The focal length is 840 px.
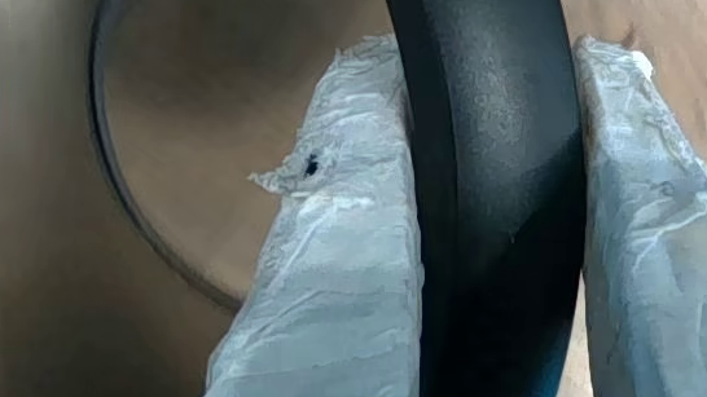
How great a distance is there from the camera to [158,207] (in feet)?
1.859

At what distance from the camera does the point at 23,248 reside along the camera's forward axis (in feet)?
1.869

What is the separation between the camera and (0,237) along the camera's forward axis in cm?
56.8

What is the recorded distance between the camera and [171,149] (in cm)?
55.9

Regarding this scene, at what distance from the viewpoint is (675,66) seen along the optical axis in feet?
1.855

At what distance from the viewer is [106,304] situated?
56.8 centimetres

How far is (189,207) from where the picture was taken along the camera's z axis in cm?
57.0

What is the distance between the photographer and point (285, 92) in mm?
550
